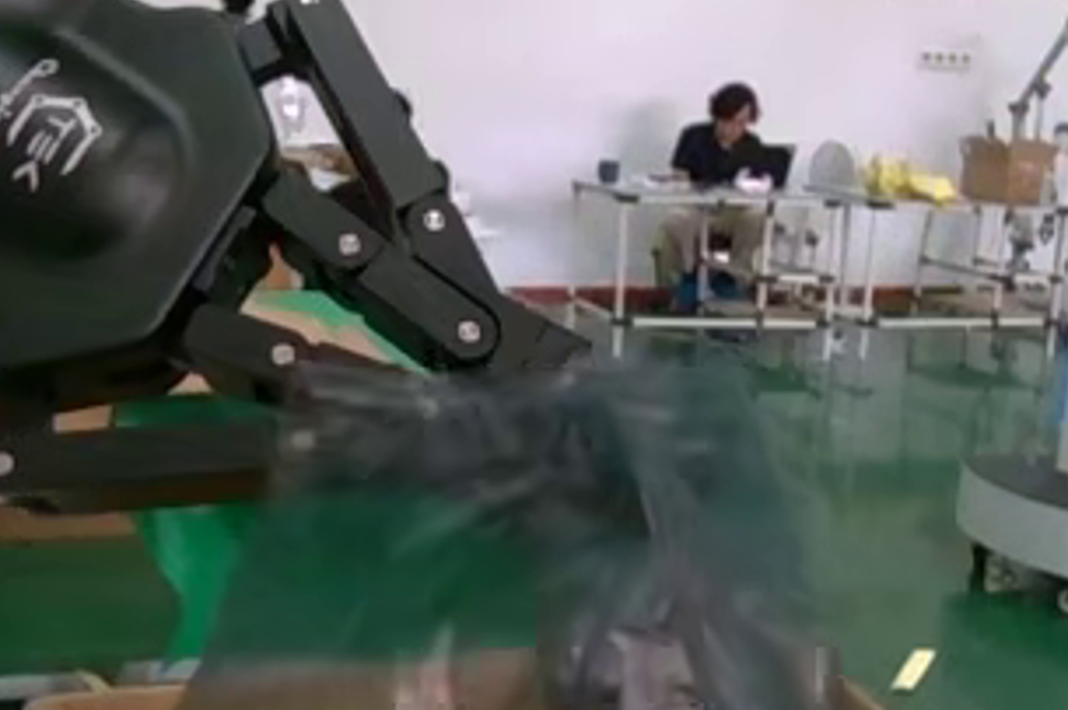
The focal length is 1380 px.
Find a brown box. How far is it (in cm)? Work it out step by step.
Pixel: (1006, 169)
Opposite edges: (964, 169), (1052, 174)
Size in pixels = √((1052 − 964)² + (174 − 169)²) = 88 px
Physical size ≈ 34.7 cm
Distance from the camera = focal length × physical size ÷ size in pixels = 1380 × 34.7 ÷ 88 = 544.2 cm
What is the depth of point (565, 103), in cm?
602.2
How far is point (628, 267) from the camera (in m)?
5.943
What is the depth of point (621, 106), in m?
6.055
